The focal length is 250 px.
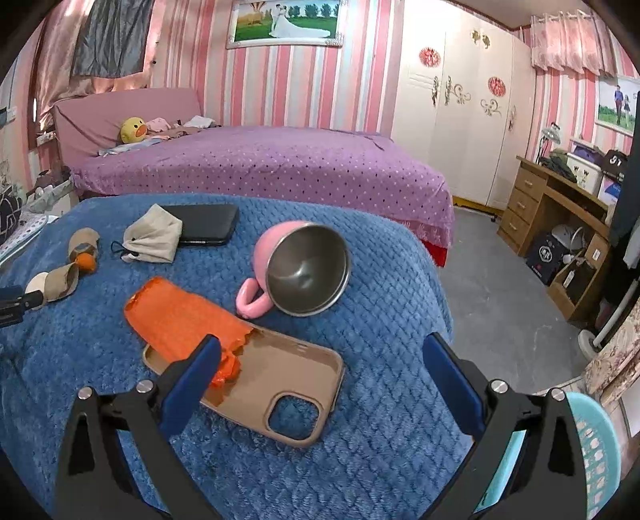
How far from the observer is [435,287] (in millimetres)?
324

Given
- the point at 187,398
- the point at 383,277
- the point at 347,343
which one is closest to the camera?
the point at 187,398

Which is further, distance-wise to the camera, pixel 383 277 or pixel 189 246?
pixel 189 246

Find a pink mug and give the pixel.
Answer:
(300, 267)

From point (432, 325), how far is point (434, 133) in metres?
2.298

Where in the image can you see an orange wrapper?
(188, 316)

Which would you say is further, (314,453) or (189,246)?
(189,246)

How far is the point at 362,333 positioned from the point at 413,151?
2.274m

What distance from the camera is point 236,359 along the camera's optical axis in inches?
6.16

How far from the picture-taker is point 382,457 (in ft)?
0.380

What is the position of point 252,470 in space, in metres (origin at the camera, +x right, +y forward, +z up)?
(-0.041, 0.104, -0.123)

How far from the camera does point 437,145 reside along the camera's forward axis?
195.2cm

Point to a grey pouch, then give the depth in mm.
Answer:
[154,233], 254 mm

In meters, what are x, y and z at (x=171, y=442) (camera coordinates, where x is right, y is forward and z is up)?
(-0.097, 0.106, -0.116)

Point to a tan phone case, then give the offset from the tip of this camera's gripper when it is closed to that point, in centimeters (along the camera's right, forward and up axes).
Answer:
(280, 388), offset (-2.9, 2.3, -5.0)

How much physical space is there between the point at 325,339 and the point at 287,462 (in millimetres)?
101

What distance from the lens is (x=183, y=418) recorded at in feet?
0.209

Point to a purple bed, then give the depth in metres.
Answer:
(260, 167), 0.866 metres

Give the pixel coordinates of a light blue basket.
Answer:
(592, 448)

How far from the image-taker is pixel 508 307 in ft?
3.295

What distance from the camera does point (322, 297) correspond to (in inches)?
8.84

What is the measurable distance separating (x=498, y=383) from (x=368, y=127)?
9.560 ft

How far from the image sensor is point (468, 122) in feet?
5.785
